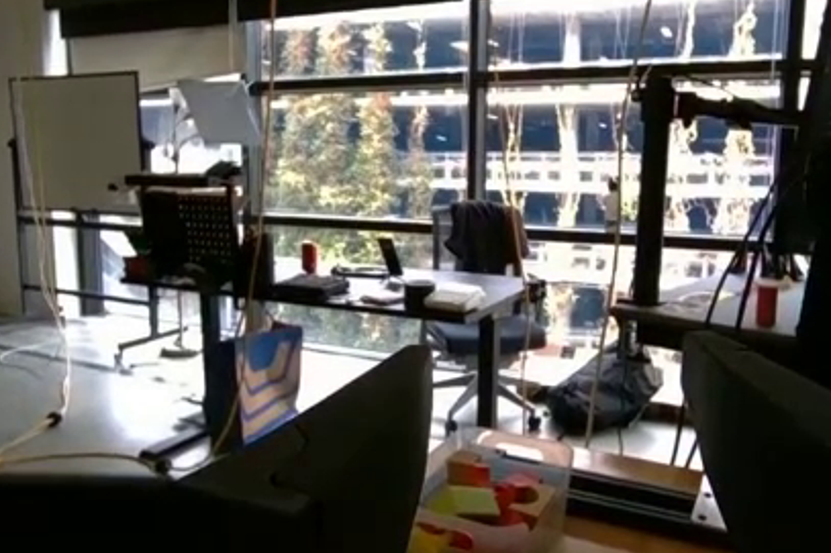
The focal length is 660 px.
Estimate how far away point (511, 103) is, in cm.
345.7
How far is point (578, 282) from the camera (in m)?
3.430
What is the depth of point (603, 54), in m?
3.283
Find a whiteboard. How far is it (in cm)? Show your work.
Location: (72, 111)
Endpoints: (74, 75), (82, 210)
Apparent size = √((82 - 74)² + (210 - 75)²) = 135 px
Actual size ≈ 72.9 cm
Distance from the camera = focal length × actual size / apparent size = 660 × 72.9 / 135 = 356.4 cm
